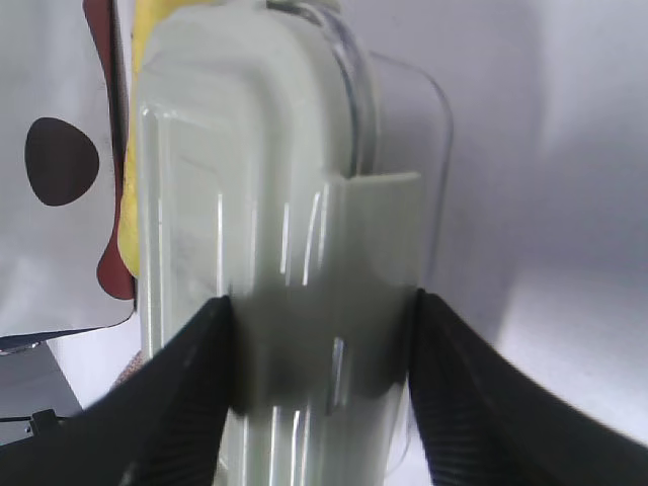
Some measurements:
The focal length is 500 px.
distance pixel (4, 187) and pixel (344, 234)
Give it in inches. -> Around 10.8in, point to point.
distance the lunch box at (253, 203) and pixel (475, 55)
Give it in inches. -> Around 2.8in, point to point.
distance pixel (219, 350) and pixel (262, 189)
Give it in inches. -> Around 1.3in, point to point.
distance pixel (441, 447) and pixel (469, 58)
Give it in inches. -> Around 3.7in, point to point.
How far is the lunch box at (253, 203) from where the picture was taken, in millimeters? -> It's about 100mm away.
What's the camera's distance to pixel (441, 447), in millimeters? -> It's about 97mm away.
